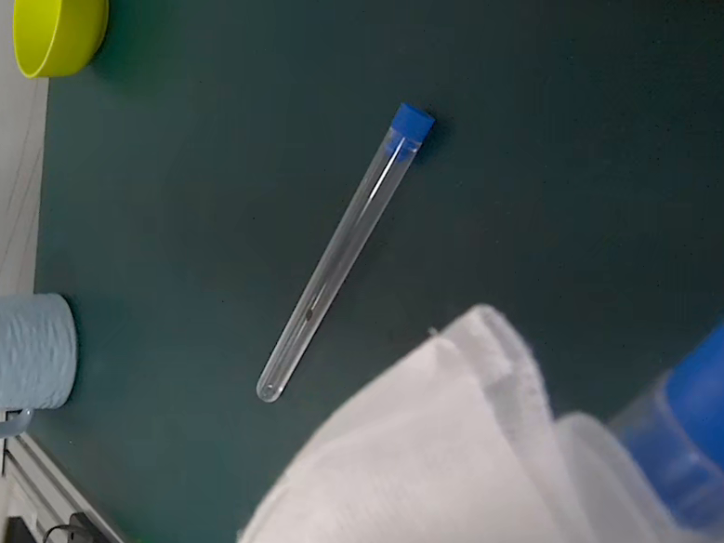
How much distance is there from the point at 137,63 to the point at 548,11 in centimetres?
31.7

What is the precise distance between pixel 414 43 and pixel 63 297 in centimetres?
39.7

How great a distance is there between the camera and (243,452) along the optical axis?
0.36m

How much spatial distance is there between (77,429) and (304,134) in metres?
0.34

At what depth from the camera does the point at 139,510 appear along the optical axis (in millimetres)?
430

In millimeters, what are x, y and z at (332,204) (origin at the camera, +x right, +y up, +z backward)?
(-18, 31, -326)

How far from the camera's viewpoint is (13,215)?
0.59 m

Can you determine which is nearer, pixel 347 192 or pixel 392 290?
pixel 392 290

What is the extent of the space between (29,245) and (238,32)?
371mm

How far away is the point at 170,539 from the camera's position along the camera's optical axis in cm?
40.3

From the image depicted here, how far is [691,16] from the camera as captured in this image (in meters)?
0.23

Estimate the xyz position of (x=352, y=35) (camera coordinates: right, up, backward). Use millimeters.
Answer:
(-9, 107, -326)

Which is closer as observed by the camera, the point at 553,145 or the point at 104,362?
the point at 553,145

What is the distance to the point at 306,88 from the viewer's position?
0.34m

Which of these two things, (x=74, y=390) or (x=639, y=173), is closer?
(x=639, y=173)

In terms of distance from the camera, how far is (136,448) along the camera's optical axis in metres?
0.44

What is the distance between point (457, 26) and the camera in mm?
288
